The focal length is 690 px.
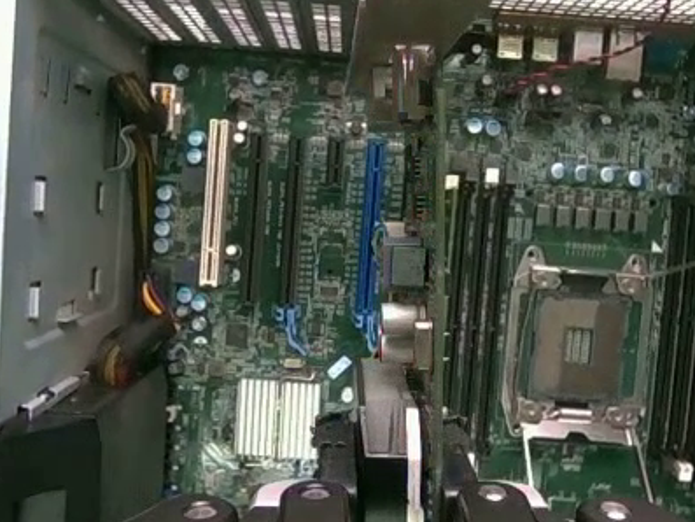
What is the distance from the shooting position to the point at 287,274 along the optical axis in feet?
1.187

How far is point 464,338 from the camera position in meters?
0.367

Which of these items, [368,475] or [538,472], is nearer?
[368,475]

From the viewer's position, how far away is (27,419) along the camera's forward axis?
24.2 centimetres

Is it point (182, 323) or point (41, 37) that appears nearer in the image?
point (41, 37)

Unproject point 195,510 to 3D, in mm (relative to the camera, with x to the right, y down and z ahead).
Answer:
(-23, 38, 105)

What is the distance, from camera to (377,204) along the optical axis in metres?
0.357

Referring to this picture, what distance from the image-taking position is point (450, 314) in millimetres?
366

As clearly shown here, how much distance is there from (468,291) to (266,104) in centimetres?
14.5

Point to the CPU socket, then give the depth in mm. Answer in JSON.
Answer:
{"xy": [569, 335], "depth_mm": 368}

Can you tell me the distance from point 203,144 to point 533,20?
176 millimetres

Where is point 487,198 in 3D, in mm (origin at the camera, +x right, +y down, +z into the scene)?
(73, -33, 360)

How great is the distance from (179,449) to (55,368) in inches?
4.69

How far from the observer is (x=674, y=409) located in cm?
36.8

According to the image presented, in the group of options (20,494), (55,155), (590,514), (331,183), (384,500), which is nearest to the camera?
(590,514)

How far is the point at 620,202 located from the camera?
0.363m

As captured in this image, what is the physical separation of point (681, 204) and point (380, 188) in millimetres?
160

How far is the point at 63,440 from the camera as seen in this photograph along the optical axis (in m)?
0.249

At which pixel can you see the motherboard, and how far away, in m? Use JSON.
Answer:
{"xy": [300, 265], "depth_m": 0.366}
